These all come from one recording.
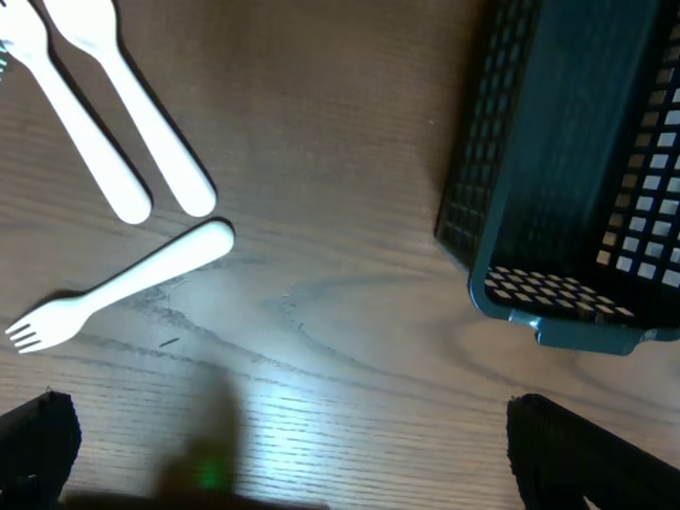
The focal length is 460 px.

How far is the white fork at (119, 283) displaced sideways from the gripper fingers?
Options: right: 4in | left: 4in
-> left: 4in
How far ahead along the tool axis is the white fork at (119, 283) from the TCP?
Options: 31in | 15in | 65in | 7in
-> 7in
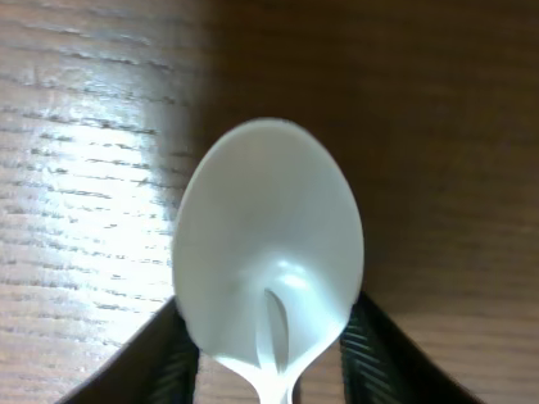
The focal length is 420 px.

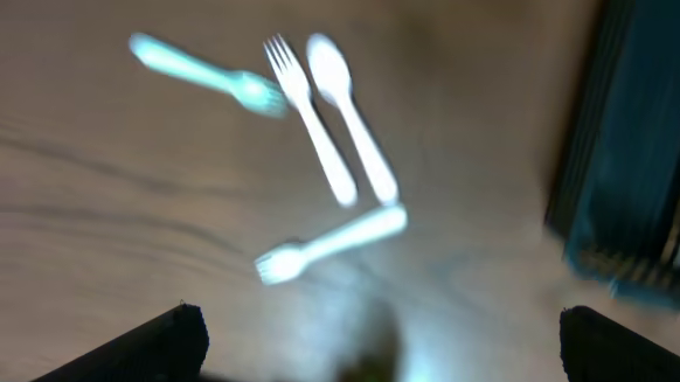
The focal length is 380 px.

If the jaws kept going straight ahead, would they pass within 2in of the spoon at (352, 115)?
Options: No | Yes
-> Yes
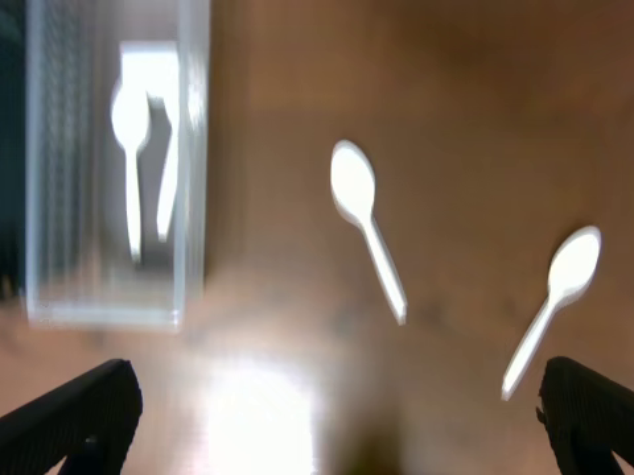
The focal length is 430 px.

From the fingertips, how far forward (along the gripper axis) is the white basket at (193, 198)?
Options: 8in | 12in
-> 12in
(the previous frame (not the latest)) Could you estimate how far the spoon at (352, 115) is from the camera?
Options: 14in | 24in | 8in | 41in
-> 14in
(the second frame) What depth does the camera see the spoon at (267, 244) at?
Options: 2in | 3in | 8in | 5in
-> 3in
